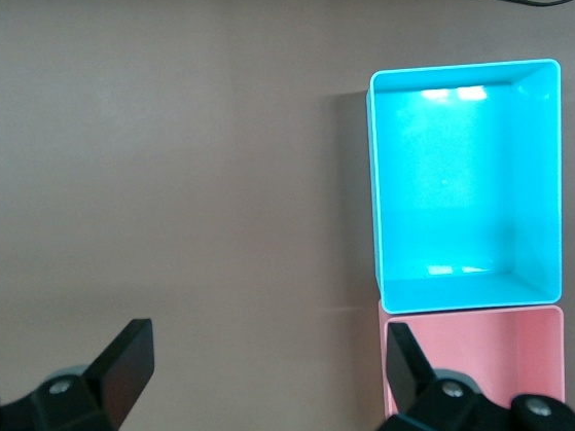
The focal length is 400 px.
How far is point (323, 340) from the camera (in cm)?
63.2
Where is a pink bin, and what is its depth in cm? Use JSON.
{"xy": [508, 349], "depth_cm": 62.2}
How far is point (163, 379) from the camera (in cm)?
64.1
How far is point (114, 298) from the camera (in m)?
0.630
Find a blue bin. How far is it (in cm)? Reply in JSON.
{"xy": [465, 137], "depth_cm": 60.3}
